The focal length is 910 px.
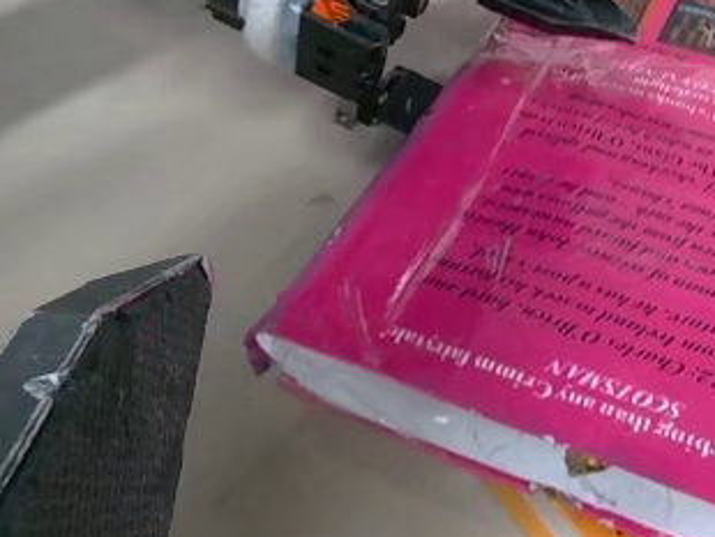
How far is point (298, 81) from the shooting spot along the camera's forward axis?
13.35 inches

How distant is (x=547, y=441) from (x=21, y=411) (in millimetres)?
171

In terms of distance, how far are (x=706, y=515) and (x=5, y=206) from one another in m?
0.230

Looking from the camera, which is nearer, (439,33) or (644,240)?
(644,240)

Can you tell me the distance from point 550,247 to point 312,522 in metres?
0.098

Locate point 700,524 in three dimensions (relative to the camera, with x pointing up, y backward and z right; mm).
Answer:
(-62, -218, 83)

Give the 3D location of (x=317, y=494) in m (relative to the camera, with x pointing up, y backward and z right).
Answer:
(-0.060, -0.251, -0.010)

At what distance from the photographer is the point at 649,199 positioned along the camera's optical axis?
270 mm

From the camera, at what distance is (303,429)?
0.262 metres

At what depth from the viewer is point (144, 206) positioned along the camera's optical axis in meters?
0.306

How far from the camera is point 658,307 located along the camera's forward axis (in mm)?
244

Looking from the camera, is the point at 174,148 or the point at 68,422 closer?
the point at 68,422

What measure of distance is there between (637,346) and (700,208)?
5.8 centimetres

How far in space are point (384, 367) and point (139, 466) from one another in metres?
0.153

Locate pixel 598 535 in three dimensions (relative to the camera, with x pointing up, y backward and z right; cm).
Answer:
(-7.1, -24.4, 6.4)

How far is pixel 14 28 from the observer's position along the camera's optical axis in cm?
35.1

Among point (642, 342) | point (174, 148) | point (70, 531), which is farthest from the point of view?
point (174, 148)

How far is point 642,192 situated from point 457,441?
0.317 ft

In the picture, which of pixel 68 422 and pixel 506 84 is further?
pixel 506 84

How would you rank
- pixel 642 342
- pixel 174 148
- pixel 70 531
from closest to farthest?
pixel 70 531 → pixel 642 342 → pixel 174 148

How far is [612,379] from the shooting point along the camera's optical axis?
23.1 cm

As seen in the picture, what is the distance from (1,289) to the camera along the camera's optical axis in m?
0.289

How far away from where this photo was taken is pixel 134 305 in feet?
0.279
